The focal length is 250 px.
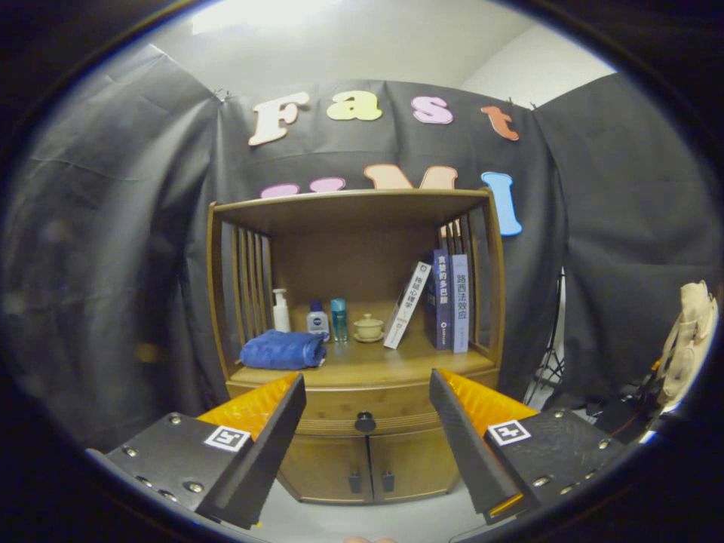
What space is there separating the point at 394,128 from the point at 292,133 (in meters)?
0.420

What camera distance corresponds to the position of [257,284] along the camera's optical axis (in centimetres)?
63.7

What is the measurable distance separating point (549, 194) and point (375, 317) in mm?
1028

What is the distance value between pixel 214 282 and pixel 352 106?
3.311 ft

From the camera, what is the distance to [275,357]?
45.1 centimetres

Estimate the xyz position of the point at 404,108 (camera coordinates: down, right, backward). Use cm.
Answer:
(-85.5, 18.6, -87.2)

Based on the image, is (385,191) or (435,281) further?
(435,281)

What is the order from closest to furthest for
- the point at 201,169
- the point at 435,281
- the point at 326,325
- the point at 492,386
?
the point at 492,386 → the point at 435,281 → the point at 326,325 → the point at 201,169

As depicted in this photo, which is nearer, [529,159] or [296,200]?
[296,200]

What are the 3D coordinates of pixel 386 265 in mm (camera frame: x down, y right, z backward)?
(-23, 76, -762)

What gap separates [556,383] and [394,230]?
1368 mm

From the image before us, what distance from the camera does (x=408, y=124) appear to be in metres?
0.861

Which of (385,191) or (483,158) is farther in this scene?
(483,158)

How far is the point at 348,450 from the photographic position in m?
0.378

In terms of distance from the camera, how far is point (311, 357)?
1.518 ft

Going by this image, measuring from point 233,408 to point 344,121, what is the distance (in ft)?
3.642

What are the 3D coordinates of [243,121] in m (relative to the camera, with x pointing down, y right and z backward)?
(-0.810, -0.552, -0.846)

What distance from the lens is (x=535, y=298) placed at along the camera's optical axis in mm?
842

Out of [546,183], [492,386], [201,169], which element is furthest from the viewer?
[546,183]

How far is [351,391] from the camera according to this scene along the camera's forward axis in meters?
0.385

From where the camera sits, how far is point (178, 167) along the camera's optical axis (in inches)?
25.37

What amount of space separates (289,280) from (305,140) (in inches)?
25.27

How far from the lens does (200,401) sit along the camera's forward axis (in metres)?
0.647
